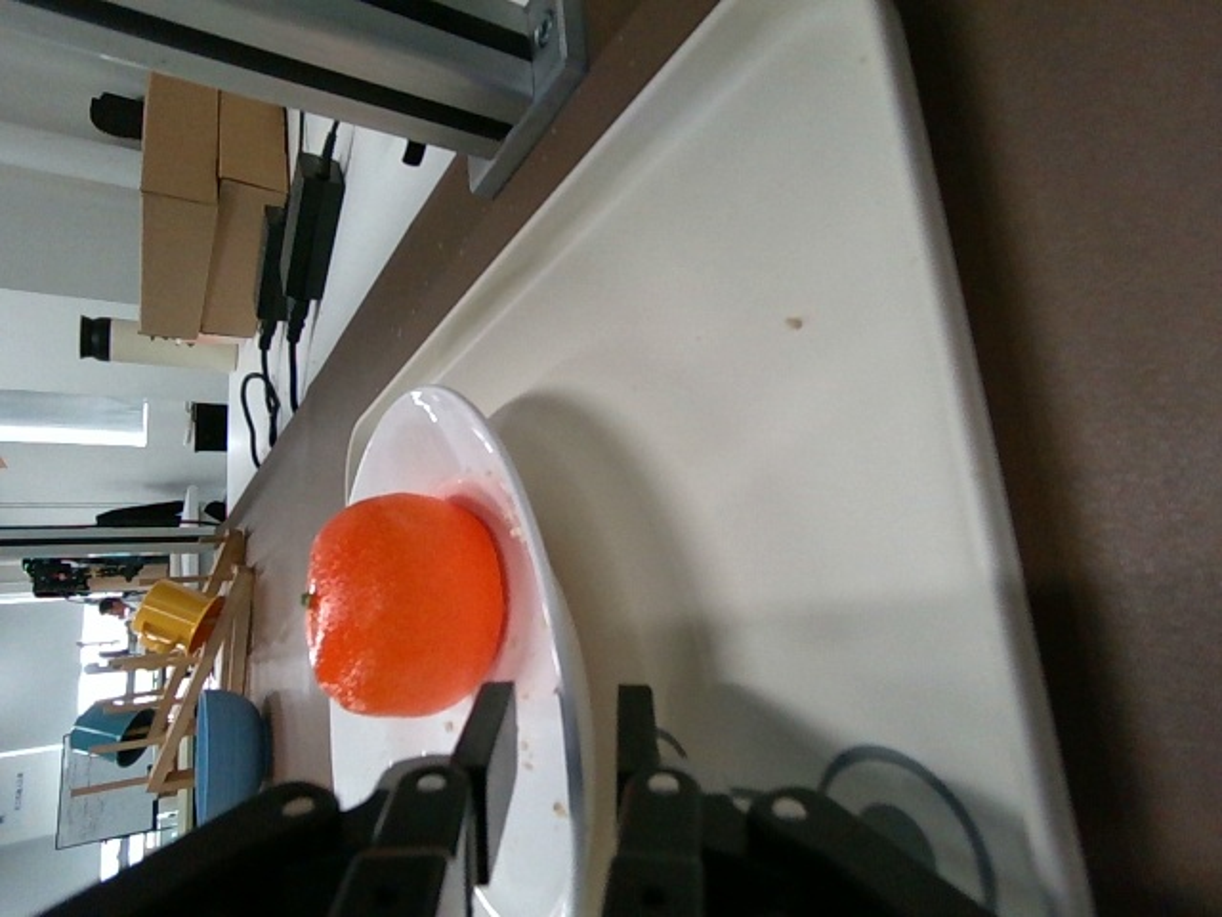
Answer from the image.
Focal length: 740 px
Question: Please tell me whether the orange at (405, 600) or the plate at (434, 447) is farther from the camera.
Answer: That would be the plate.

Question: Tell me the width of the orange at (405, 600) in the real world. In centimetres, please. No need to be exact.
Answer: Just about 6 cm.

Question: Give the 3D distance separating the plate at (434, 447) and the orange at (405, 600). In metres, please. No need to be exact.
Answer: That's roughly 0.06 m.

